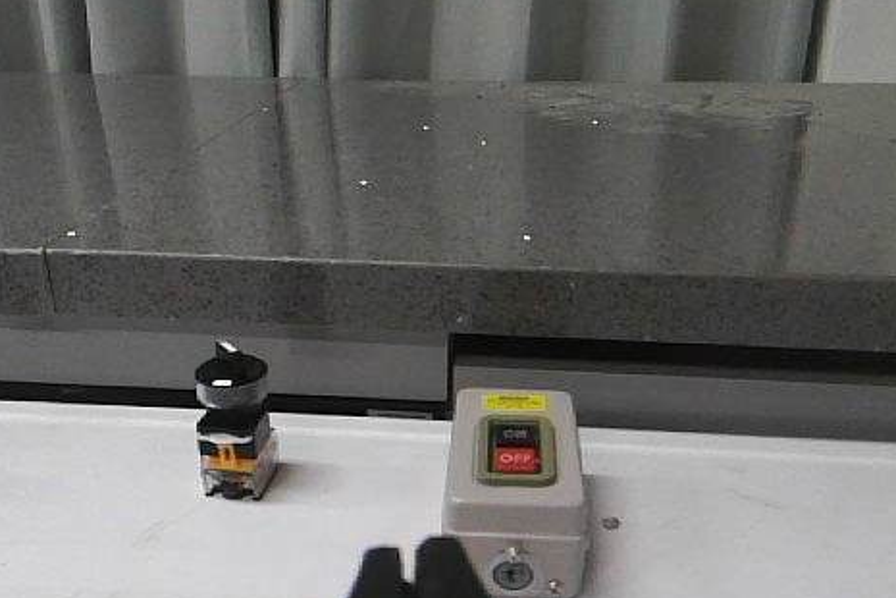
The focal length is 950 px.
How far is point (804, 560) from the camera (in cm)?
42.4
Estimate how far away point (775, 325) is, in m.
0.49
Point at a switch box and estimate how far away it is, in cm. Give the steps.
Pixel: (515, 492)
Endpoints: (446, 491), (585, 497)
Span in the image = sqrt((585 - 446)**2 + (497 - 491)**2) = 139 px
Physical span ~ 5.6 cm
Distance from the camera = focal length * physical span / span in the image = 950 * 5.6 / 139 = 38.3 cm
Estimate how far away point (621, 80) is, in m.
1.09
